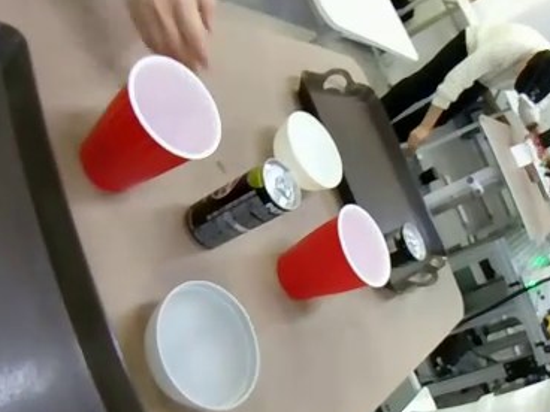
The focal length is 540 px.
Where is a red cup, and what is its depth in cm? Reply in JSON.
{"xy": [130, 151], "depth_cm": 38.5}
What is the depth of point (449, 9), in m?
3.51
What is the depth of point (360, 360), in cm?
71.5
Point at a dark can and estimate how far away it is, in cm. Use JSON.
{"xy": [263, 194], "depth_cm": 47.3}
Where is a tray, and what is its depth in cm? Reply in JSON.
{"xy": [2, 397], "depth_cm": 29.9}
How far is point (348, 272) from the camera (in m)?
0.57
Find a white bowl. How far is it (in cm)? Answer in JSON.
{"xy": [201, 336], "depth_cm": 47.8}
